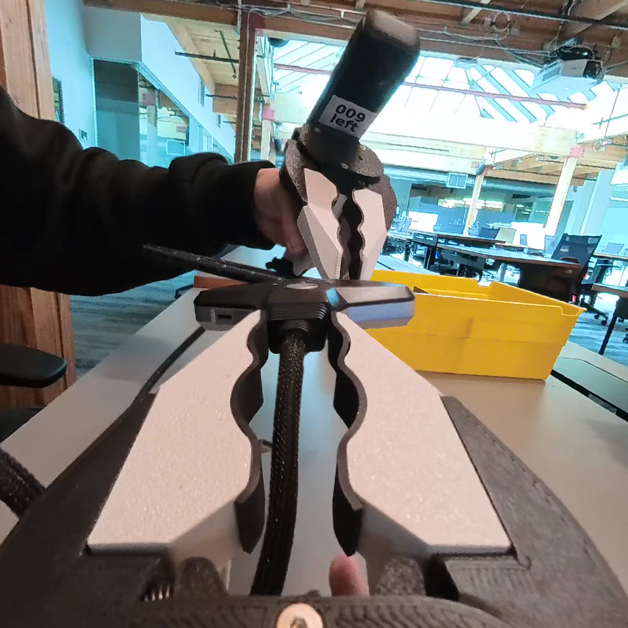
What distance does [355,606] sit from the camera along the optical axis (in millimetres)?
48

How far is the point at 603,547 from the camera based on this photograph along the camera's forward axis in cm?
24.4

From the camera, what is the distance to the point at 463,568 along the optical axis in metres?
0.057

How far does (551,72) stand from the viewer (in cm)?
486.1

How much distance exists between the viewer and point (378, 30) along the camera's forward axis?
0.889 feet

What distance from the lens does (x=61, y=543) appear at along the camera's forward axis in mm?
58

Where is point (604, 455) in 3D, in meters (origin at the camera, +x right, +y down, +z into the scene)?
(0.263, 0.133, 0.365)

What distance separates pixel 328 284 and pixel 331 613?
0.145m

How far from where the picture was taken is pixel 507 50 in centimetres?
509.1

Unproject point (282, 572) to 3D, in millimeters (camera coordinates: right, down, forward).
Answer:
(-8, 63, 90)

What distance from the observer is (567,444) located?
37.5cm

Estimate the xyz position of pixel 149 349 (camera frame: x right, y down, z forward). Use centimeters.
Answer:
(-20.4, 4.9, 48.1)

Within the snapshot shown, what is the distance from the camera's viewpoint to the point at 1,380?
1.450 ft
